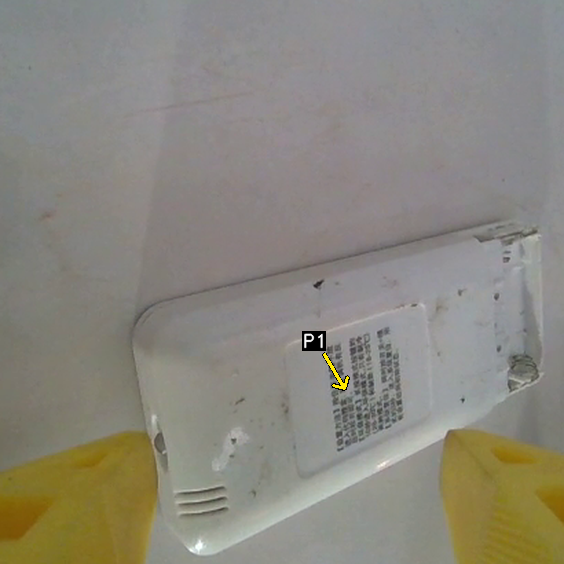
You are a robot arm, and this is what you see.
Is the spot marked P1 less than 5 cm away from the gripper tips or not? Yes.
